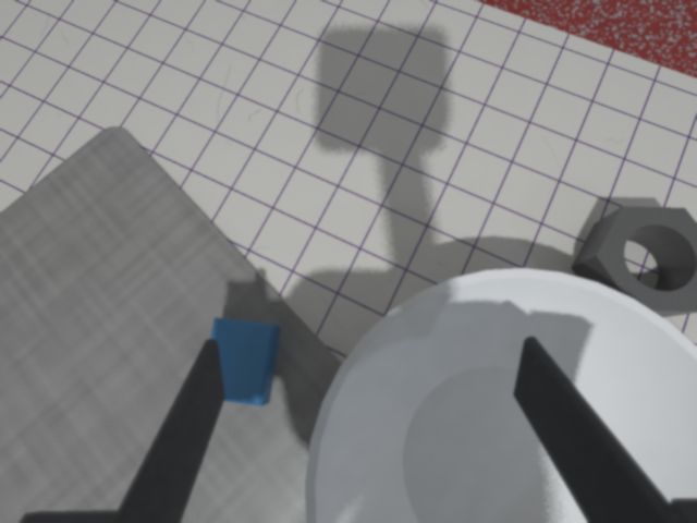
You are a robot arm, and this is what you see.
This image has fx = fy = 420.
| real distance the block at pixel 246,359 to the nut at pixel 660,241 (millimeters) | 164 |
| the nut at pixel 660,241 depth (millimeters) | 161 |
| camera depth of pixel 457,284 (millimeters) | 131 |
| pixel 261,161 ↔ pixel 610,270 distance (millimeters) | 147 |
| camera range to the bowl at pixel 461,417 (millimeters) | 153 |
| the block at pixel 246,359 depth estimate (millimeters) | 153 |
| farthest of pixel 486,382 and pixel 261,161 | pixel 261,161 |
